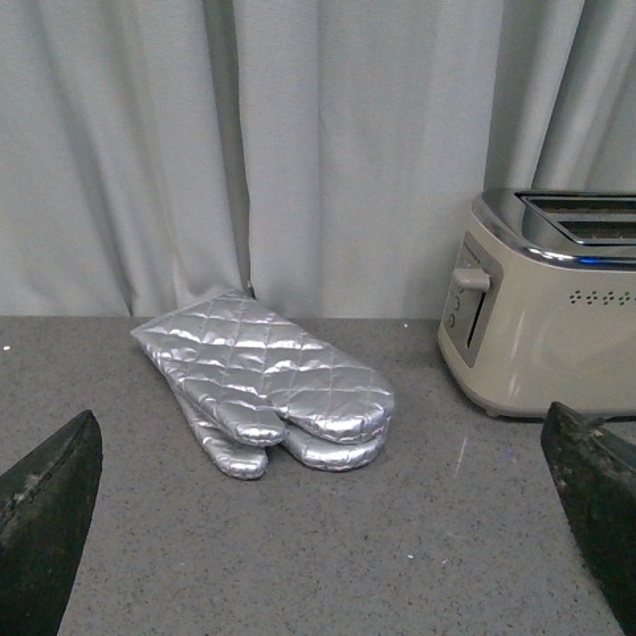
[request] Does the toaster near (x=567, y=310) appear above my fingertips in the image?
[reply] yes
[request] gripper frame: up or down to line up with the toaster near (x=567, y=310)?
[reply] down
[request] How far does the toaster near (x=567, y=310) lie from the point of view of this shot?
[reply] 17.2in
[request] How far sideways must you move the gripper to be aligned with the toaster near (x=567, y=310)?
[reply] 9.5in right
